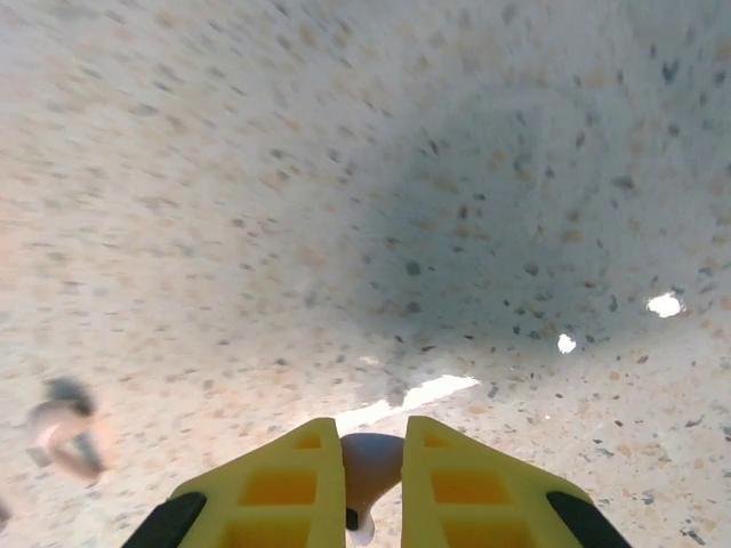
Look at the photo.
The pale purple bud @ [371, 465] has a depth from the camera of 87 millimetres.
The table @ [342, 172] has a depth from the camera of 109 millimetres.
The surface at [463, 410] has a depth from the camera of 118 millimetres.
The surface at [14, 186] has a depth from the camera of 130 millimetres.
